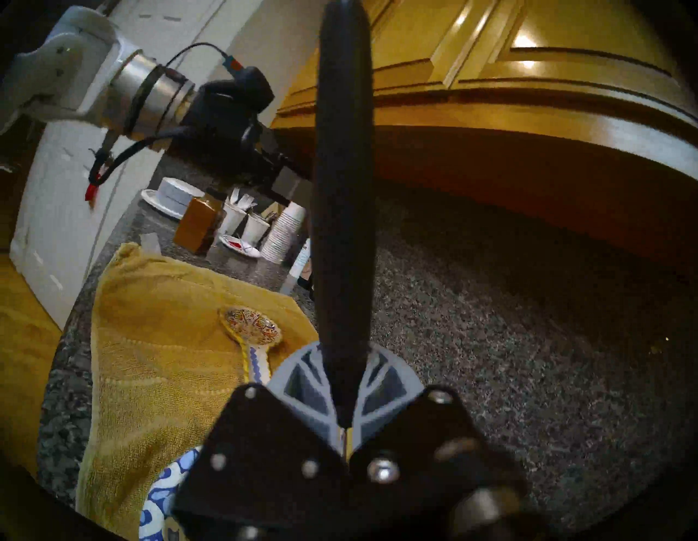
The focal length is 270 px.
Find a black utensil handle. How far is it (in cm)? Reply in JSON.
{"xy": [341, 189], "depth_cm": 6.9}
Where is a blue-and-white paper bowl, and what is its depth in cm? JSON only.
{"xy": [159, 490], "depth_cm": 12.1}
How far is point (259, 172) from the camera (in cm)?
23.4
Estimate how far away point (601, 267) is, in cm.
40.1
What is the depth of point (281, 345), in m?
0.45
